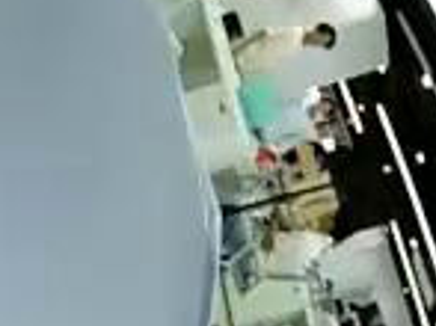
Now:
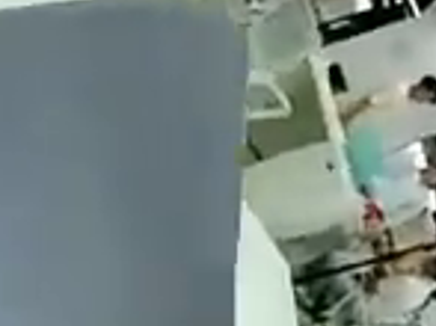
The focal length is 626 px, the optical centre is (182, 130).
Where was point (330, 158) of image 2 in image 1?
[223, 101]
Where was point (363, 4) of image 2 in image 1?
out of view
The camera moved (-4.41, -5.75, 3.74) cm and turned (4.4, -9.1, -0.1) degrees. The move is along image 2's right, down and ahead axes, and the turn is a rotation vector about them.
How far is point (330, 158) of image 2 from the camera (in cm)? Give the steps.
In image 1: (223, 101)
Lens distortion: small
Without the rotation = (223, 101) rotated by (-4.4, 9.1, 0.1) degrees = (325, 149)
Disparity in y = 149 - 158 = -9 px, too small to triangulate
Estimated depth ≈ 373.0 cm
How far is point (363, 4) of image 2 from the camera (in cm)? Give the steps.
In image 1: out of view, so can't triangulate
Estimated depth ≈ 520.6 cm
